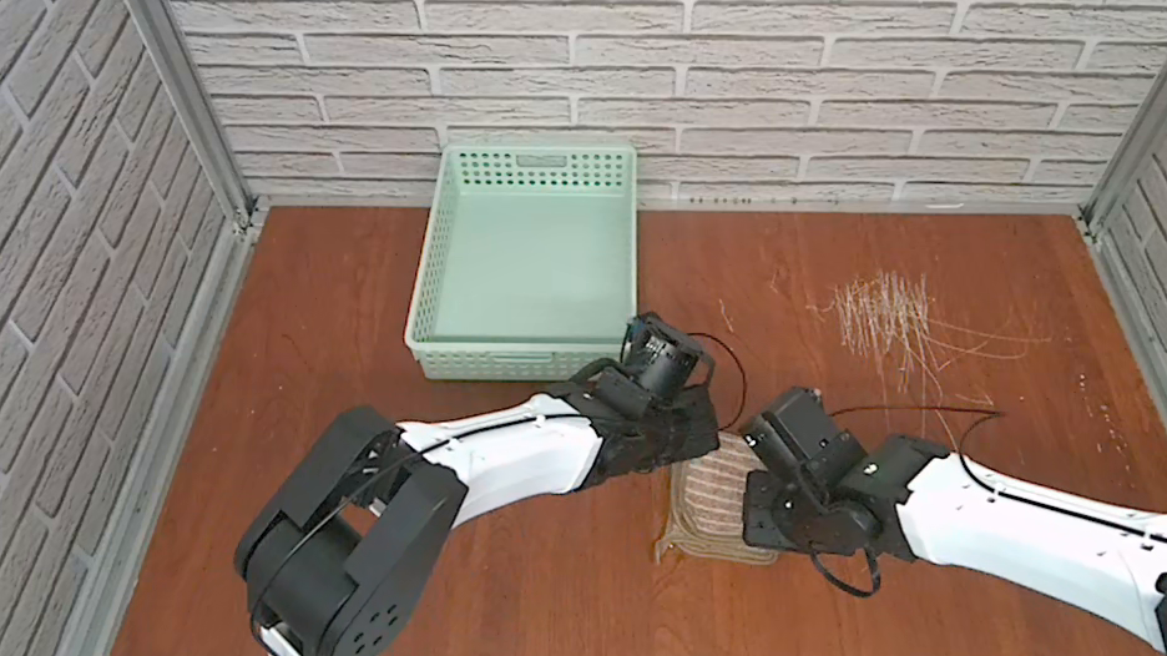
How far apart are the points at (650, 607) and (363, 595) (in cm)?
45.2
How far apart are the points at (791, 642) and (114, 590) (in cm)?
69.4
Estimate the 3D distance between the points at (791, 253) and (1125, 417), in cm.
43.2
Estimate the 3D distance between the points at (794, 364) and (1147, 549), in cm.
58.5
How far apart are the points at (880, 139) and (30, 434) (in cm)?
101.2
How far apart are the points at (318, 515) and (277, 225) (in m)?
0.799
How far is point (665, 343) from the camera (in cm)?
75.2
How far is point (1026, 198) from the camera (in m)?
1.266
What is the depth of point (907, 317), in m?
1.116
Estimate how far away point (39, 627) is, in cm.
86.0
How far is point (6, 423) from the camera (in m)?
0.807
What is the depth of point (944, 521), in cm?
58.9
